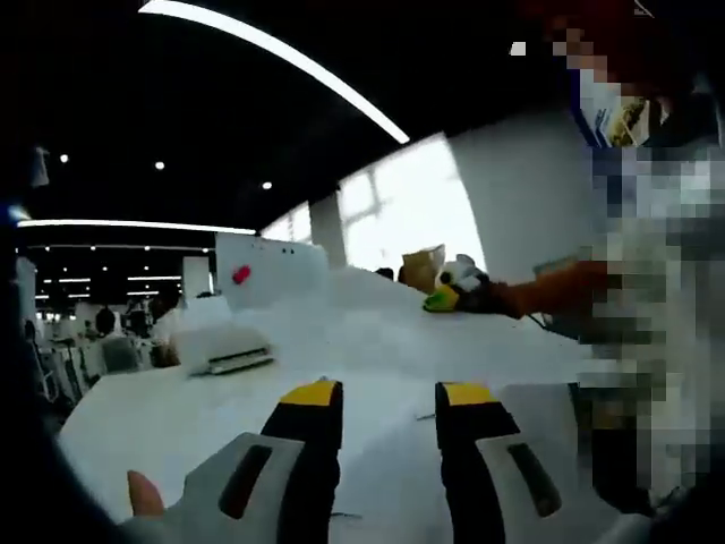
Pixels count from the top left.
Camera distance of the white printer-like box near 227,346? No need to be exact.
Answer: 0.7 metres
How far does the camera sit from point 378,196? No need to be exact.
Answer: 3.1 metres
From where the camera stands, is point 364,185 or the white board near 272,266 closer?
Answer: The white board near 272,266
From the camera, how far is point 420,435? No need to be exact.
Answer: 0.2 metres
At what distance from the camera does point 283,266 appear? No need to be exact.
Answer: 1.4 metres
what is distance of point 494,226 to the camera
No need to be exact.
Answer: 2.4 metres
